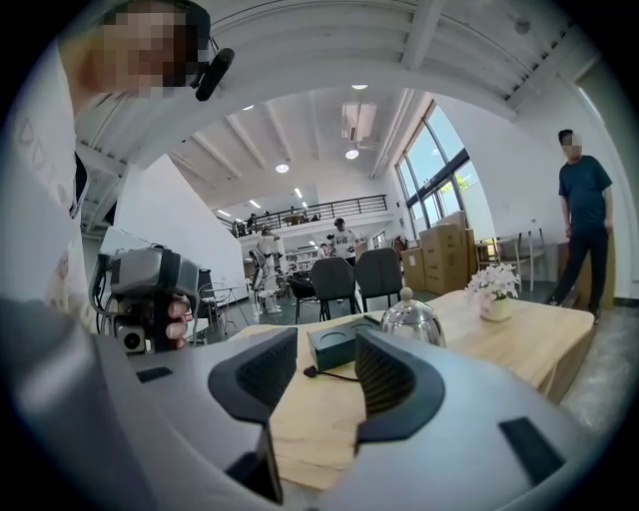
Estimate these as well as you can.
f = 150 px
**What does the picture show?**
A fisheye view past a gripper's jaws shows a wooden table with a few items on it in a large, bright indoor space with several people around.

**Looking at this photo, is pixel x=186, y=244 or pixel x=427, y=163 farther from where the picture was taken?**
pixel x=427, y=163

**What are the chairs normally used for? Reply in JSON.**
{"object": "chairs", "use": "sitting on"}

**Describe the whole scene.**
A grey gripper with black ridged jaws points toward a light wooden table holding a dark green box, a shiny dome with a knob on top and a pot of pale flowers. A person close by on the left holds a device, while another in a dark T-shirt stands on the right. Behind them are black chairs, stacked cardboard boxes, tall windows and an upper level with a railing.

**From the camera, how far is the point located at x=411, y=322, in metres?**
roughly 0.22 meters

